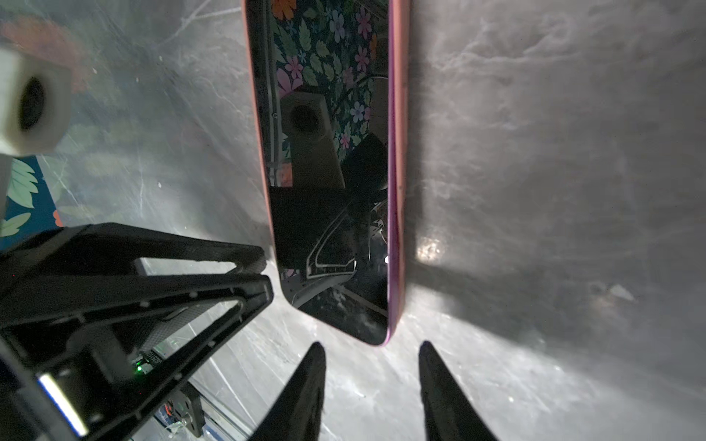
- delta to the phone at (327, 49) (gripper frame): Left: 0.014 m, up: 0.097 m and forward: 0.048 m.
